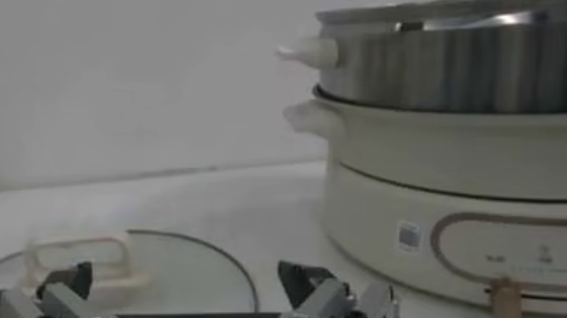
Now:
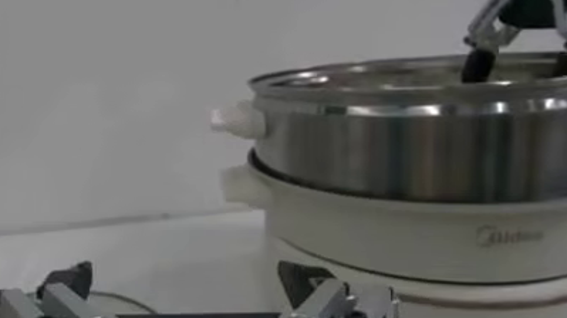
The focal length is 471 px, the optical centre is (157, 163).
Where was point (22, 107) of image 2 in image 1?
[75, 62]
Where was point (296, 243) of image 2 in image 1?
[366, 171]
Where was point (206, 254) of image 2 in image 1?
[262, 202]
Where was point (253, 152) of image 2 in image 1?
[319, 88]
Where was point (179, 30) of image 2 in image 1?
out of view
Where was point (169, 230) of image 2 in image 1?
[222, 182]
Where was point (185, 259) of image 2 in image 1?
[241, 206]
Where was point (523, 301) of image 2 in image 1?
out of view
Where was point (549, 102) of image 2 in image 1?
out of view
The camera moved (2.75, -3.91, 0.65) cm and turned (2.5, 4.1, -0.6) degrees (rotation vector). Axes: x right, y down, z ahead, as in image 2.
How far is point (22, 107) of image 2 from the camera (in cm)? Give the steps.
Match in image 1: (75, 62)
Lens distortion: small
Corrected for the turn = (75, 62) rotated by (-2.5, -4.1, 0.6) degrees = (42, 81)
Parallax in y = 81 − 107 = -26 px
Pixels from centre = 81 − 163 = -82 px
Depth = (focal length × move down − pixels from centre × move ahead) / parallax = (471 × (-3.91) − (-82) × 0.65) / (-26) = (-1841.61 − (-53.3)) / (-26) = -1788.31 / (-26) = 68.8 cm
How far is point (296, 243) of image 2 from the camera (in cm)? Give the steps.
Match in image 1: (366, 171)
Lens distortion: small
Corrected for the turn = (366, 171) rotated by (-2.5, -4.1, 0.6) degrees = (327, 193)
Parallax in y = 193 − 243 = -50 px
Pixels from centre = 193 − 163 = 30 px
Depth = (focal length × move down − pixels from centre × move ahead) / parallax = (471 × (-3.91) − 30 × 0.65) / (-50) = (-1841.61 − 19.5) / (-50) = -1861.11 / (-50) = 37.2 cm
